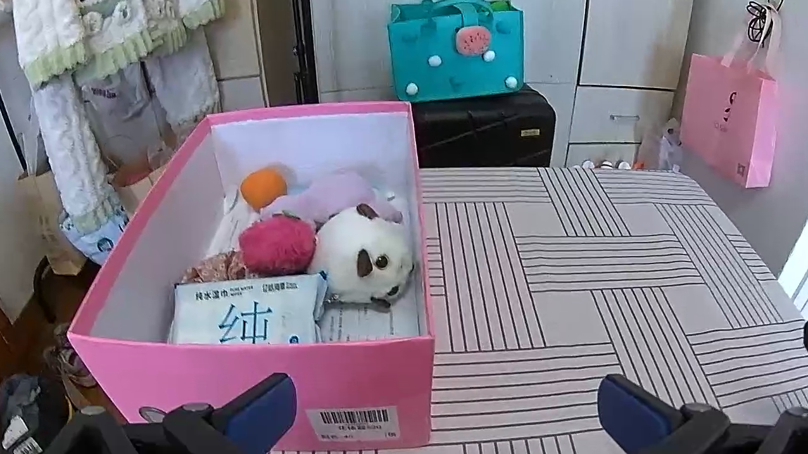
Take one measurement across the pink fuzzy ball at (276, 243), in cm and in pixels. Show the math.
Real size ≈ 4.3 cm
Edge pixels: (275, 215), (279, 275)
Size in the image = √((279 - 275)² + (275 - 215)²) = 60 px
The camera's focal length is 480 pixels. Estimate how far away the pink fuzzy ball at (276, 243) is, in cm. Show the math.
Depth = focal length · real size / size in the image = 480 · 4.3 / 60 = 34.4 cm
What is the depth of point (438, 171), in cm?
53.6
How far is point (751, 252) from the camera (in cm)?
44.4
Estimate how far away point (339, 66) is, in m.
1.083
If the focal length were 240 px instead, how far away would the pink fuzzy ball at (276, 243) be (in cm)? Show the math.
Depth = focal length · real size / size in the image = 240 · 4.3 / 60 = 17.2 cm
